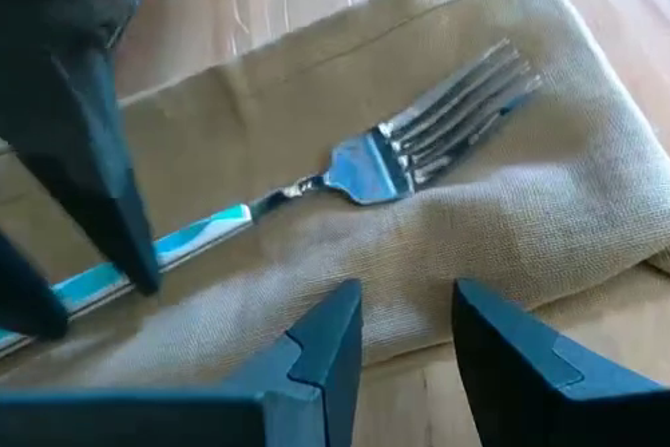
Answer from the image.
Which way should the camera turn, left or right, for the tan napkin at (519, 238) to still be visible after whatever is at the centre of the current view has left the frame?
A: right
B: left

A

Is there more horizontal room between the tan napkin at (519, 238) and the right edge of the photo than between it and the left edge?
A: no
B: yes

A

